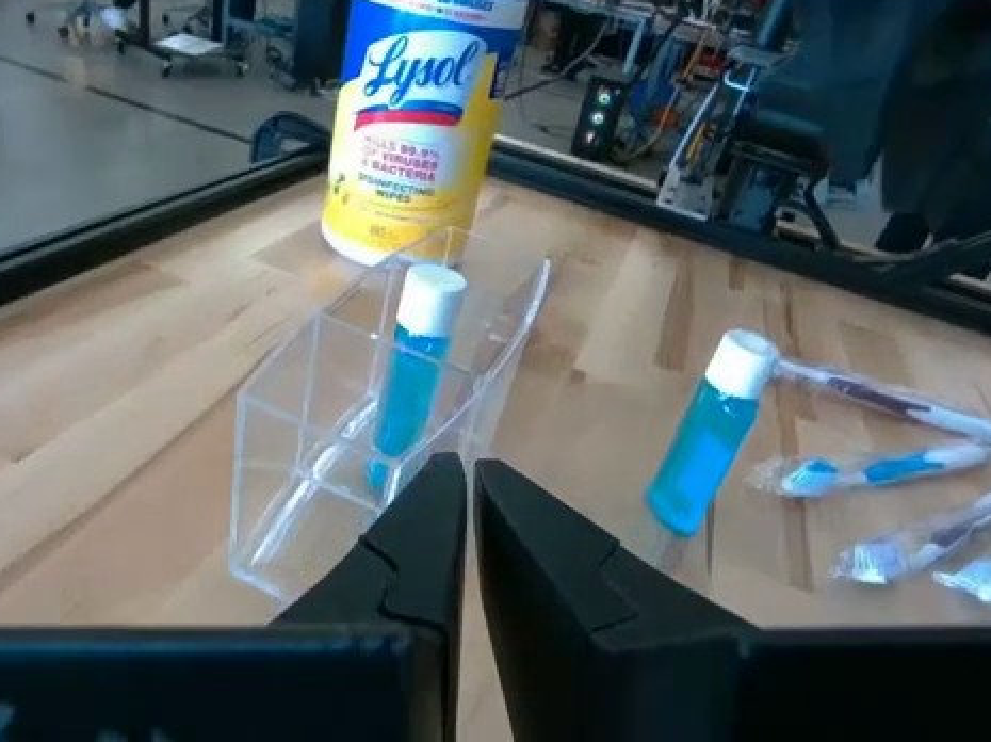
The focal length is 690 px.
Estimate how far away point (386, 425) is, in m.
0.277
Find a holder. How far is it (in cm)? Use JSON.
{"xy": [307, 504], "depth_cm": 27.6}
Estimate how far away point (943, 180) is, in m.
0.241
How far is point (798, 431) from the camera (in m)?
0.394
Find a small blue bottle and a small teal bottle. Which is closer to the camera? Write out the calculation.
Small blue bottle: at (435, 284), depth ≈ 24.6 cm
Small teal bottle: at (725, 404), depth ≈ 27.5 cm
Comparison: 24.6 < 27.5
Closer: small blue bottle
